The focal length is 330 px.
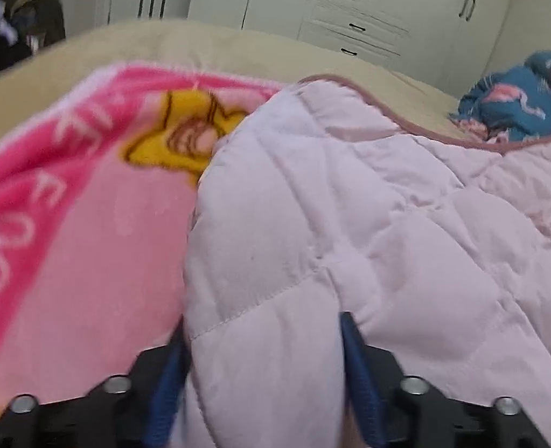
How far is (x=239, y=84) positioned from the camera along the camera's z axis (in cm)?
49.2

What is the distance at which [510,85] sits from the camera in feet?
2.726

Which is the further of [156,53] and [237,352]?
[156,53]

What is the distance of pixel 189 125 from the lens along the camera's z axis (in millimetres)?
357

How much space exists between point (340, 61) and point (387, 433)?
4.229 ft

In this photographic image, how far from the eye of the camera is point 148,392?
73 millimetres

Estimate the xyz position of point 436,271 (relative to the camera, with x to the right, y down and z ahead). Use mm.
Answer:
(75, 21, 140)

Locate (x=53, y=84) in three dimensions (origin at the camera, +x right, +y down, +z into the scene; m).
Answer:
(-0.360, -0.235, 0.419)

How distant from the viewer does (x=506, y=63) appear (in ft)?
6.423

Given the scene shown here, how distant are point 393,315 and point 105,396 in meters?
0.110

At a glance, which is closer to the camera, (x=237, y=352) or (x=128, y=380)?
(x=128, y=380)

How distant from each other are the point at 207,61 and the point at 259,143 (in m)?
0.615

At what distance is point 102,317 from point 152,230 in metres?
0.079

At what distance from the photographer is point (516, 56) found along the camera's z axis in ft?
6.032

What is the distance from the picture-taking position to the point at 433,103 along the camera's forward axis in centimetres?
109.0

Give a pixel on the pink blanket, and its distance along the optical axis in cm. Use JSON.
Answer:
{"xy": [11, 243], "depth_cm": 17.6}

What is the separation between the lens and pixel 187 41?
0.816 meters

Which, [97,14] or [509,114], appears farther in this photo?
[97,14]
